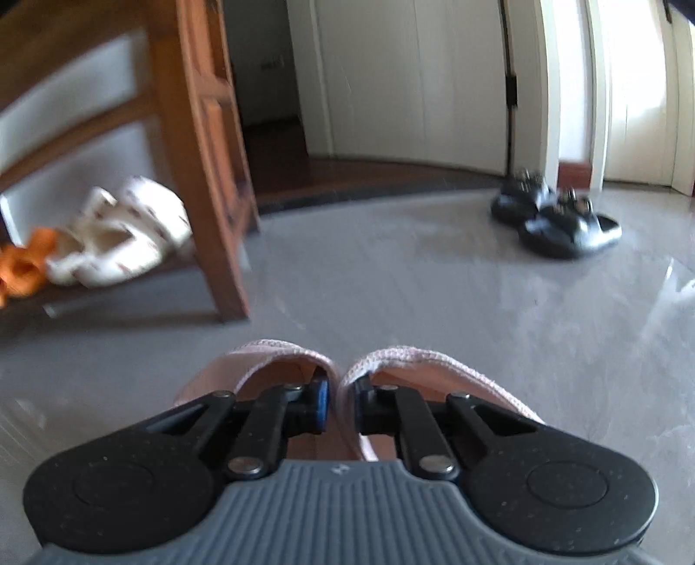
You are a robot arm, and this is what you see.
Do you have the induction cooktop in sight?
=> No.
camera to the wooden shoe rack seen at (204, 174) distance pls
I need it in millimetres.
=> 278 millimetres.
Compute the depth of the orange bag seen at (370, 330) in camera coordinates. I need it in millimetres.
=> Not in frame.
